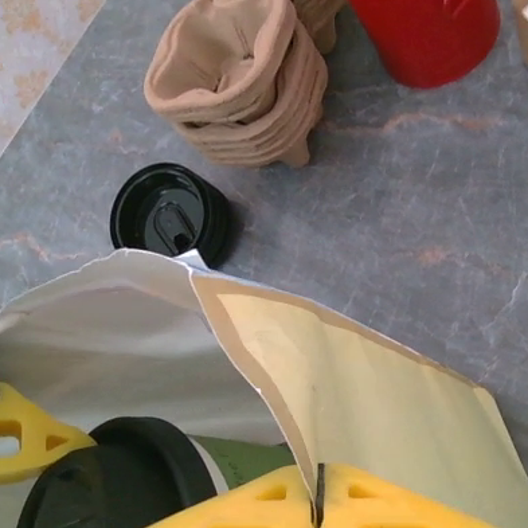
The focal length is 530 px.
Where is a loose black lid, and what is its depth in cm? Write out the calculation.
Location: (169, 215)
Opposite edges: (114, 199), (231, 223)
Apparent size = √((231 - 114)² + (223 - 199)²) = 119 px
True size ≈ 9.8 cm
Distance = focal length × true size / apparent size = 530 × 9.8 / 119 = 43.6 cm
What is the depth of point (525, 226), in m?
0.34
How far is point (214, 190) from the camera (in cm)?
42.0
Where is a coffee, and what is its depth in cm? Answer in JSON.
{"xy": [101, 513], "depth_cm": 12.7}
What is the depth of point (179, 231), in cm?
42.1
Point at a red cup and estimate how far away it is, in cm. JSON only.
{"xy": [422, 20], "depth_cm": 32.8}
